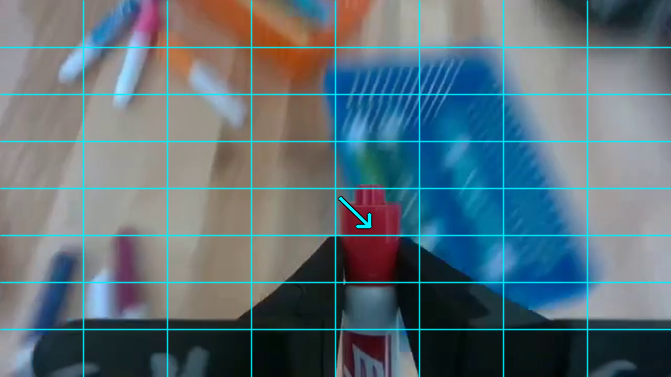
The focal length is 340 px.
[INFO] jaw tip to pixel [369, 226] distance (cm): 1.7
